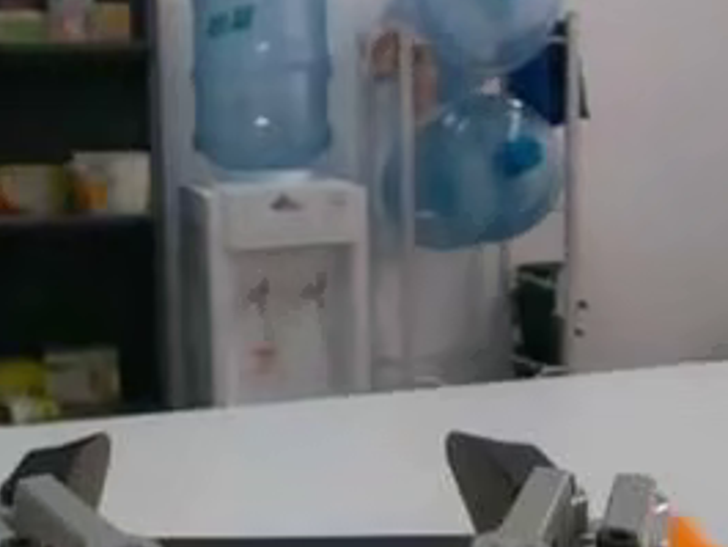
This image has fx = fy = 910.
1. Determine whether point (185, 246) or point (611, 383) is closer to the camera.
Looks like point (611, 383).
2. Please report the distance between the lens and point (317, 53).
5.3 ft.
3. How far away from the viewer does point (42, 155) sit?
5.7 ft or so.
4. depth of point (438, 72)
5.6 ft from the camera.
